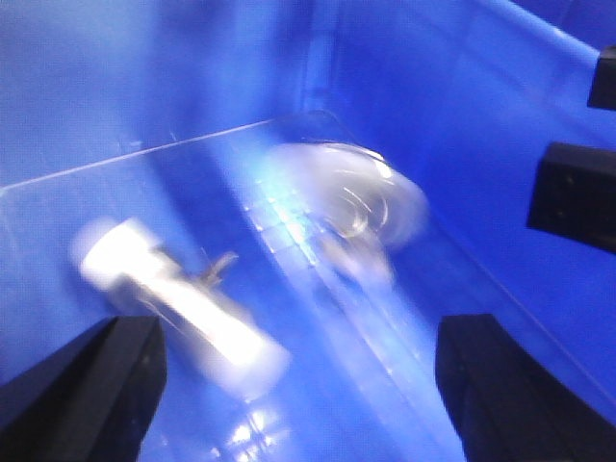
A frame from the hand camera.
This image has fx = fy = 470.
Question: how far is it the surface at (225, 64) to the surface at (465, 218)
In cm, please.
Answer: Around 21.1 cm.

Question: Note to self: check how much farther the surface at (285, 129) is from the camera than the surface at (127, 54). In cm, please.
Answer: Around 11.1 cm.

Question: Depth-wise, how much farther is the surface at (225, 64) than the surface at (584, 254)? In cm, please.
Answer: Around 9.4 cm.

